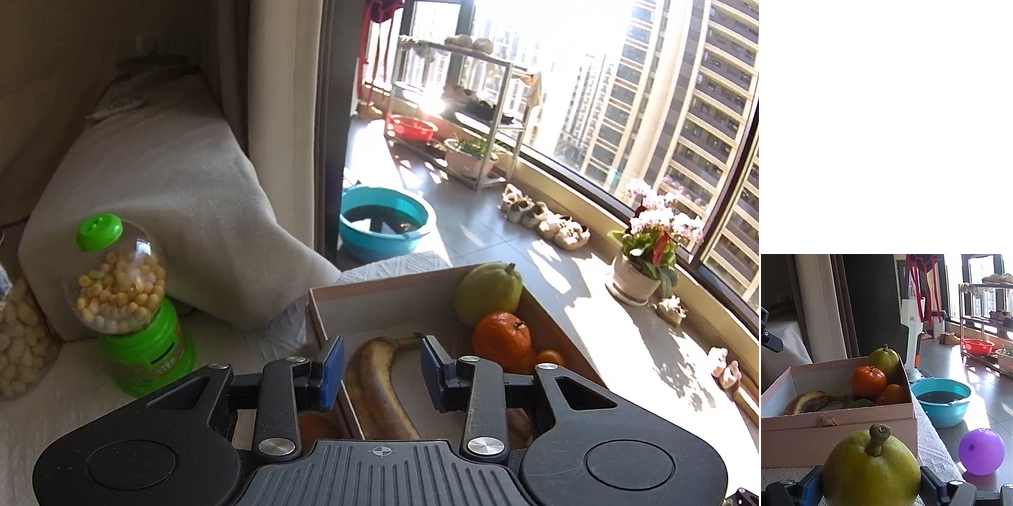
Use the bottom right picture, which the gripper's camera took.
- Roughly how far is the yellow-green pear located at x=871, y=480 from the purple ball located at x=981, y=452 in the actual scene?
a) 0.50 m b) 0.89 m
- b
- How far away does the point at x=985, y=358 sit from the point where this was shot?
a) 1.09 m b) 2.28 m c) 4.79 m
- b
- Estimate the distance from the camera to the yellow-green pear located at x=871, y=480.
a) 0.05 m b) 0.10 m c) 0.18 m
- b
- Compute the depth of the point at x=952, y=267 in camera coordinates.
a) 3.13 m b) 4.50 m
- a
